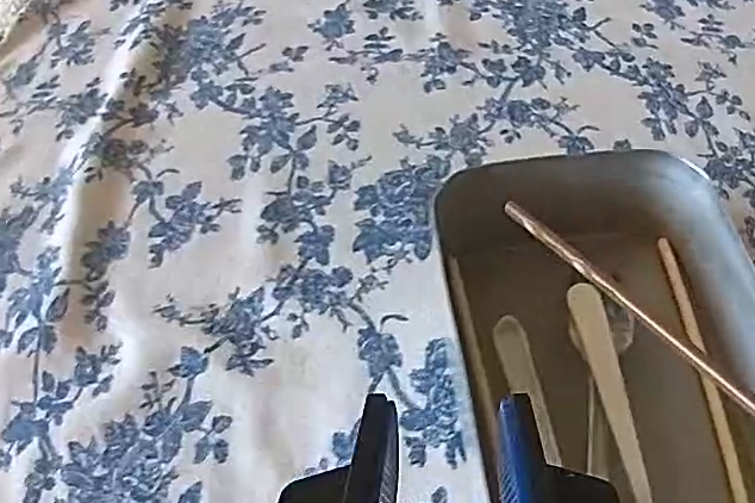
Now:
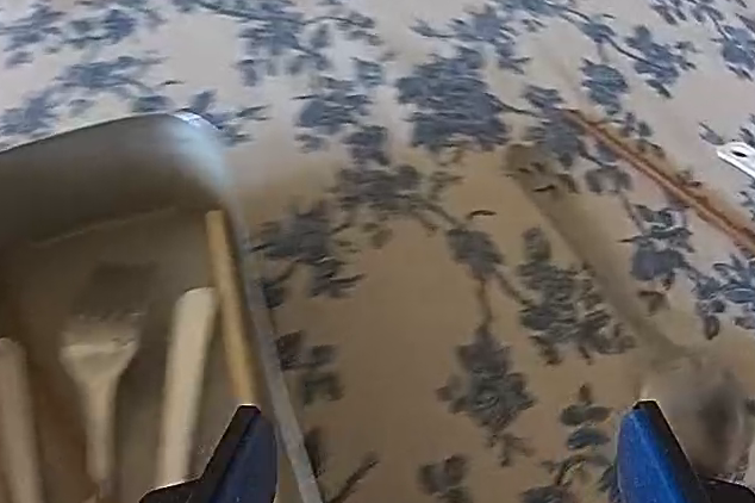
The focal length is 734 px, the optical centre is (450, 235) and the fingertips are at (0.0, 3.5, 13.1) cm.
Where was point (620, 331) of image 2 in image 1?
out of view
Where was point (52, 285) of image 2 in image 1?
[526, 283]
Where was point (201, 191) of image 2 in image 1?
[673, 219]
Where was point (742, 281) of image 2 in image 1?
out of view
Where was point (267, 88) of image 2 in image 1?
[673, 144]
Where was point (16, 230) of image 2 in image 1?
[496, 232]
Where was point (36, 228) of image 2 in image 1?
[512, 233]
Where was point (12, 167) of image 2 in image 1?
[520, 177]
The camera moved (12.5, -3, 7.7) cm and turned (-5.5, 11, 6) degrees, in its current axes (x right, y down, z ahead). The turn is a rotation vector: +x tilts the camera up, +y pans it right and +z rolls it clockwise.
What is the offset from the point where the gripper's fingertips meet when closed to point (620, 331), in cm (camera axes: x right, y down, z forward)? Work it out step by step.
Same point in image 1: out of view, so can't triangulate
Depth by eye ≈ 27.0 cm
Right of the camera ≈ 6.4 cm
Down from the camera ≈ 3.6 cm
Offset = (right, down, depth) - fingertips = (6.4, 3.6, 27.0) - (0.0, 3.5, 13.1) = (6.4, 0.1, 13.9) cm
Is that point where the fingertips would close? no
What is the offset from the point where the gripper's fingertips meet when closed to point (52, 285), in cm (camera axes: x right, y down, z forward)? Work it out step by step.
Same point in image 1: (526, 283)
Lens distortion: too large to triangulate
Depth by eye ≈ 25.4 cm
Right of the camera ≈ -15.4 cm
Down from the camera ≈ 1.9 cm
Offset = (right, down, depth) - fingertips = (-15.4, 1.9, 25.4) - (0.0, 3.5, 13.1) = (-15.4, -1.6, 12.3) cm
Is that point where the fingertips would close? no
